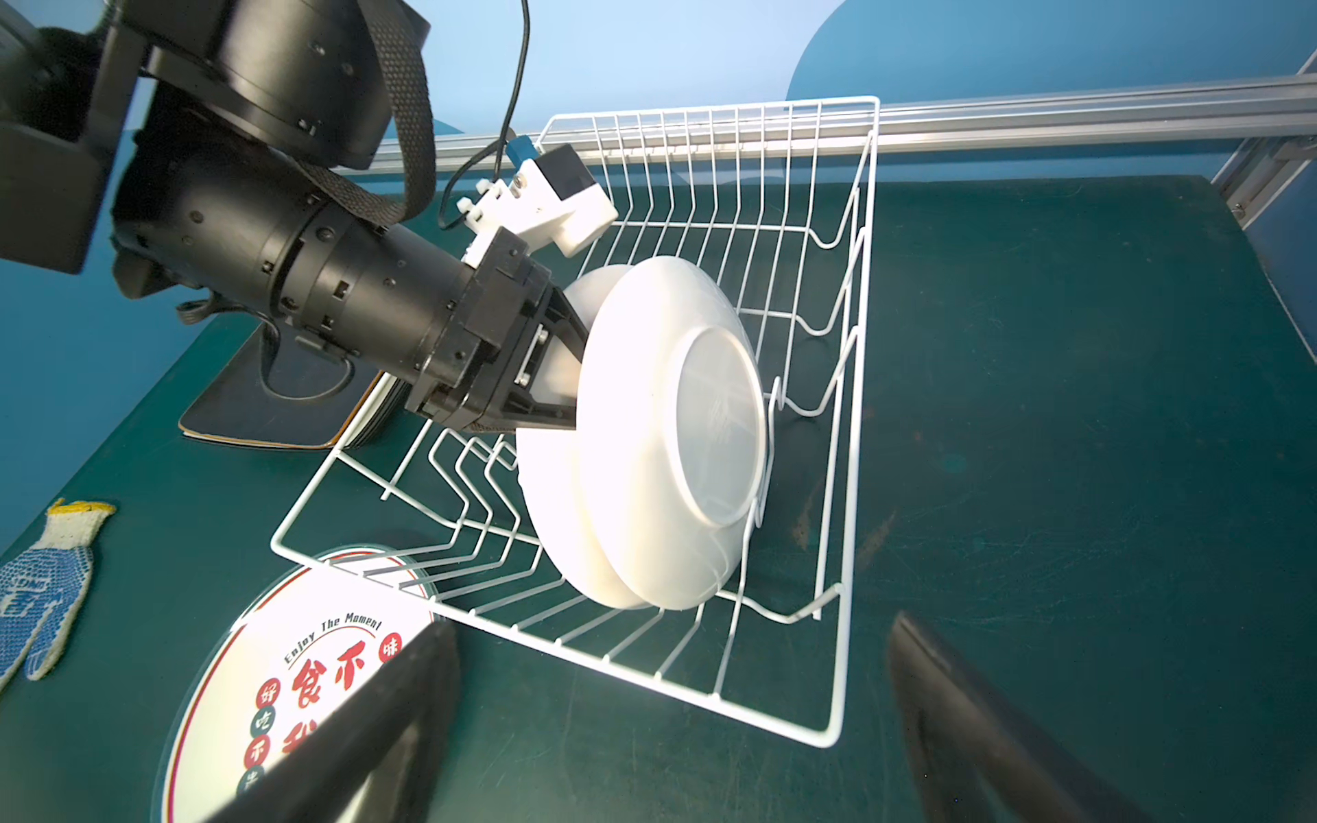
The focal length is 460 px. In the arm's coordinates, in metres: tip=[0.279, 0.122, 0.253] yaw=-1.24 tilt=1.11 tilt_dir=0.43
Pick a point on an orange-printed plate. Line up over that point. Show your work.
Orange-printed plate: at (678, 427)
Where the gripper would land: (734, 704)
Offset right in the picture: about -0.009 m
Offset up in the picture: about 0.104 m
Picture right, in the arm's axes = (cos(yaw), sin(yaw)) = (cos(-1.24), sin(-1.24)) = (0.325, -0.946)
Picture up, in the arm's axes = (-sin(yaw), cos(yaw)) = (0.946, 0.325)
Move = offset right * picture right + offset up * picture up = -0.009 * (0.325, -0.946) + 0.104 * (0.946, 0.325) = (0.095, 0.042) m
Goal = tip + move = (0.279, 0.122) + (0.095, 0.042) = (0.374, 0.164) m
Distance to move = sqrt(0.095^2 + 0.042^2) = 0.104 m
Lined up to begin with (within 0.02 m)? 0.104 >= 0.02, so no
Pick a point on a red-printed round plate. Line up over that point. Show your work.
Red-printed round plate: at (299, 677)
Where the gripper would land: (734, 704)
Offset right in the picture: about -0.321 m
Offset up in the picture: about 0.022 m
Picture right, in the arm's axes = (cos(yaw), sin(yaw)) = (cos(-1.24), sin(-1.24)) = (0.325, -0.946)
Picture up, in the arm's axes = (-sin(yaw), cos(yaw)) = (0.946, 0.325)
Move = offset right * picture right + offset up * picture up = -0.321 * (0.325, -0.946) + 0.022 * (0.946, 0.325) = (-0.084, 0.311) m
Goal = tip + move = (0.279, 0.122) + (-0.084, 0.311) = (0.195, 0.433) m
Distance to move = sqrt((-0.084)^2 + 0.311^2) = 0.322 m
Lined up to begin with (within 0.02 m)? 0.322 >= 0.02, so no
